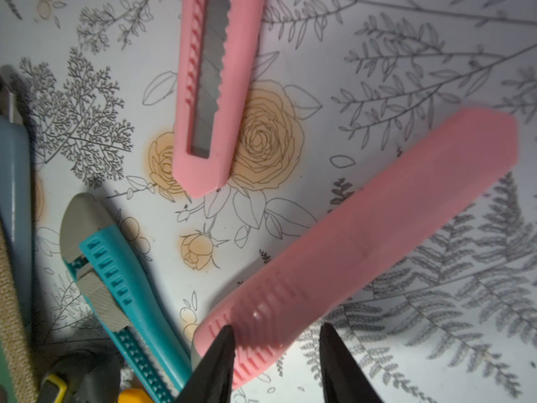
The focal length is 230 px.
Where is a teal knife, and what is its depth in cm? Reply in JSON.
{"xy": [121, 283], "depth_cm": 11.2}
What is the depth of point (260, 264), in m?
0.106
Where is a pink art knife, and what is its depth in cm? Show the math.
Pixel: (369, 240)
Edges: (236, 341), (512, 117)
Size in pixels = sqrt((512 - 236)**2 + (341 - 117)**2) = 355 px
Physical size ~ 11.9 cm
Distance = focal length * physical size / size in pixels = 230 * 11.9 / 355 = 7.7 cm
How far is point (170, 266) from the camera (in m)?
0.118
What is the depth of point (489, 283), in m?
0.085
